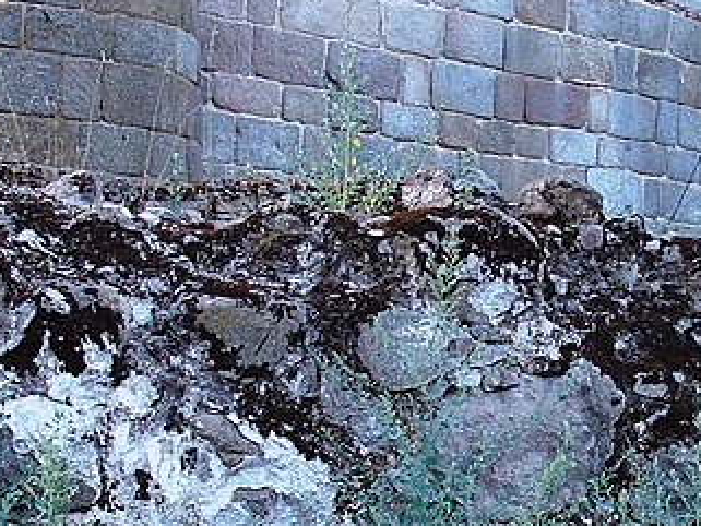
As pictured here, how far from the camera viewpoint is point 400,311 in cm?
475

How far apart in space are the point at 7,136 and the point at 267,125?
1706mm

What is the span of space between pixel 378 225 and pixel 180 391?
2.72 feet

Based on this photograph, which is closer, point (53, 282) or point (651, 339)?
point (53, 282)

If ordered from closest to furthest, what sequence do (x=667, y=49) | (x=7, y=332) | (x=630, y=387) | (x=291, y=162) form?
1. (x=7, y=332)
2. (x=630, y=387)
3. (x=291, y=162)
4. (x=667, y=49)

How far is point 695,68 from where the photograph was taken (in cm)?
1011

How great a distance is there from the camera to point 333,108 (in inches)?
327

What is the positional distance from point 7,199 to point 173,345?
1.94 ft

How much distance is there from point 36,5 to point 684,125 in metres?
4.50

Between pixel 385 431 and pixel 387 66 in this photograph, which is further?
pixel 387 66

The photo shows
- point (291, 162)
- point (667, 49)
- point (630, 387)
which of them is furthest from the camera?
point (667, 49)

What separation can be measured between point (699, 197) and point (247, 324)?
6.01 meters

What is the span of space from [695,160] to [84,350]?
252 inches

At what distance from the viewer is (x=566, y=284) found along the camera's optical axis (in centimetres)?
518

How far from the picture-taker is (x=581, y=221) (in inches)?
211

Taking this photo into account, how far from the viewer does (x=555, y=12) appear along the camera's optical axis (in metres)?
9.36

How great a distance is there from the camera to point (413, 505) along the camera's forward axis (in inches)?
170

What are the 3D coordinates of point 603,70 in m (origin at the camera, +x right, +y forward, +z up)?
(1.41, 9.57, 1.07)

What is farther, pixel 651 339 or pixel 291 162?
pixel 291 162

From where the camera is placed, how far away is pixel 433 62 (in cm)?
879

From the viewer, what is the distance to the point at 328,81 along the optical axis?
838cm

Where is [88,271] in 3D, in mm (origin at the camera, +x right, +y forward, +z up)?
(-678, 4521, -25)

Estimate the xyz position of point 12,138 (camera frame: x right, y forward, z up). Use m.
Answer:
(-1.29, 6.73, 0.47)
